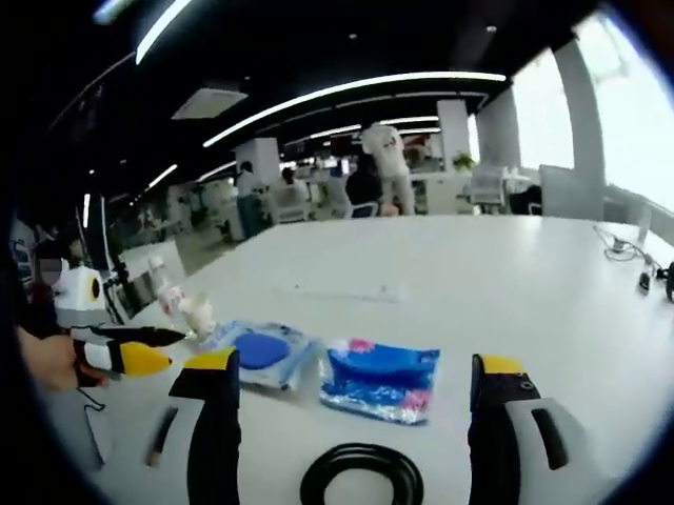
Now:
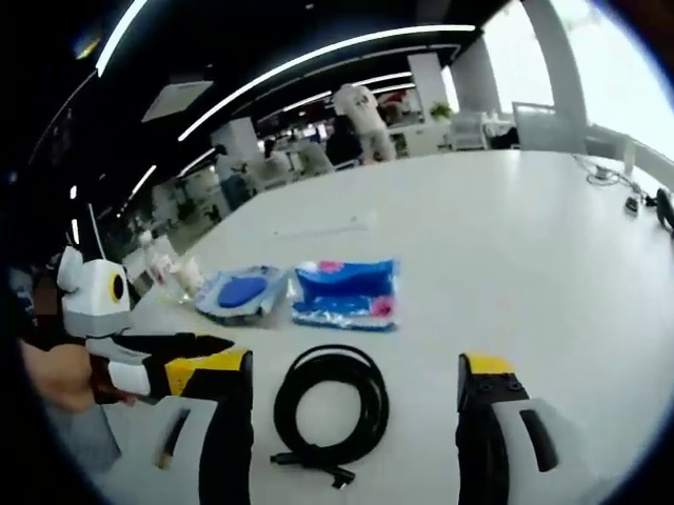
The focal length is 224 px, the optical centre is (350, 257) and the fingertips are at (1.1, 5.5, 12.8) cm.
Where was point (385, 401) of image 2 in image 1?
[416, 491]
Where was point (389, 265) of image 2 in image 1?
[429, 365]
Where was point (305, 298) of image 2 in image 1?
[335, 380]
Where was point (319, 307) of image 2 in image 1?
[349, 392]
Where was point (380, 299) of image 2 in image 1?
[415, 392]
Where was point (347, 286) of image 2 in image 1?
[381, 376]
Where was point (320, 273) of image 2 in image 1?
[351, 353]
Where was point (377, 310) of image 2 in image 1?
[412, 404]
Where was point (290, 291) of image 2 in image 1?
[320, 372]
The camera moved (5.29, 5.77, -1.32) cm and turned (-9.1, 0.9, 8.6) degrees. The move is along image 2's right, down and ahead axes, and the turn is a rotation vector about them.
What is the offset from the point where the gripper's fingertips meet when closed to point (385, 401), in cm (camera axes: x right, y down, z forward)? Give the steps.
Match in image 1: (416, 491)
Lens distortion: too large to triangulate
Depth by eye ≈ 14.7 cm
Right of the camera ≈ 2.7 cm
Down from the camera ≈ 11.2 cm
Offset = (right, down, depth) - fingertips = (2.7, 11.2, 14.7) - (1.1, 5.5, 12.8) = (1.6, 5.7, 1.9) cm
Between the fingers? no
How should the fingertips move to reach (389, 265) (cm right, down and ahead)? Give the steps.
Match in image 1: (429, 365)
Lens distortion: too large to triangulate
Depth by eye ≈ 22.9 cm
Right of the camera = (x - centre x) · depth / focal length = (389 - 350) · 22.9 / 224 = 4.0 cm
Down from the camera = (y - centre y) · depth / focal length = (265 - 257) · 22.9 / 224 = 0.8 cm
Offset = (right, down, depth) - fingertips = (4.0, 0.8, 22.9) - (1.1, 5.5, 12.8) = (2.9, -4.7, 10.1) cm
Between the fingers? no
